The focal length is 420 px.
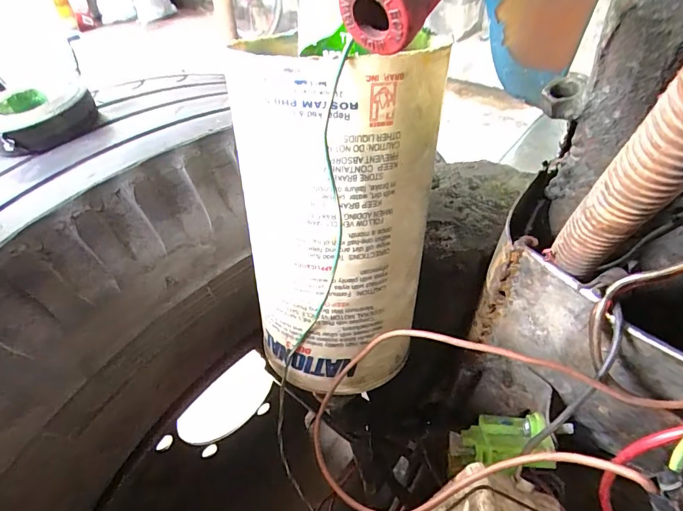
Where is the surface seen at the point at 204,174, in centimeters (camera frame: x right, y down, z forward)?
(-7.6, -4.5, 23.5)

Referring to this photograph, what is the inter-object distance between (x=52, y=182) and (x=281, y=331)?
136 mm

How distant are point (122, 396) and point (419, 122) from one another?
205 mm

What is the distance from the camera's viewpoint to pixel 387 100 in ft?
0.461

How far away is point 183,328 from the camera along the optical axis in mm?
238

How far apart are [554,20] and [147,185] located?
0.226m

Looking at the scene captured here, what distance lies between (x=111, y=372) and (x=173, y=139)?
0.414 feet

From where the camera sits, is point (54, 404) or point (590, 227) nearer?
point (590, 227)

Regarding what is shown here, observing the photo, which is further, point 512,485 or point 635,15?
point 512,485

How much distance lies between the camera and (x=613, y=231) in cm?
14.4

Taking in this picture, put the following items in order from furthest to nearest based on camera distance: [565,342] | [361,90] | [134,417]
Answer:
[134,417]
[565,342]
[361,90]

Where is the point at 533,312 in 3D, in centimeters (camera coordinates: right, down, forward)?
(9.2, 2.7, 20.2)

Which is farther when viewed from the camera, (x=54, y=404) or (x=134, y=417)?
(x=134, y=417)

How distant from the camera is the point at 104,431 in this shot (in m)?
0.231

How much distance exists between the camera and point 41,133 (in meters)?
0.230

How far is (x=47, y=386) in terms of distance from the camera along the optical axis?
7.88 inches

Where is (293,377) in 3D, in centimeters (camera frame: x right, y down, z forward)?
(-2.5, 6.4, 22.0)

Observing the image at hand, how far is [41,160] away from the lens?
228 mm

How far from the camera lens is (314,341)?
7.83 inches

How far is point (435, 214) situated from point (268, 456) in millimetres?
485

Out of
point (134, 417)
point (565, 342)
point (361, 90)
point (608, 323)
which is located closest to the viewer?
point (361, 90)

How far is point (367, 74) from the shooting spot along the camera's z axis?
137mm
